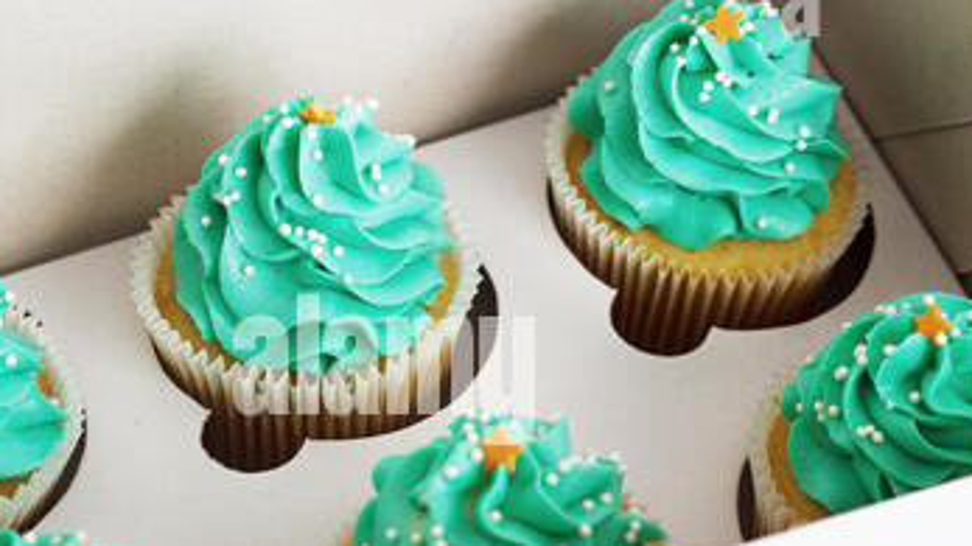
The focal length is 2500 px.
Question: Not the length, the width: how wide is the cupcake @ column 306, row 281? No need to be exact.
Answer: 7cm.

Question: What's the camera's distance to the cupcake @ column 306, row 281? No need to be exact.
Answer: 52cm.

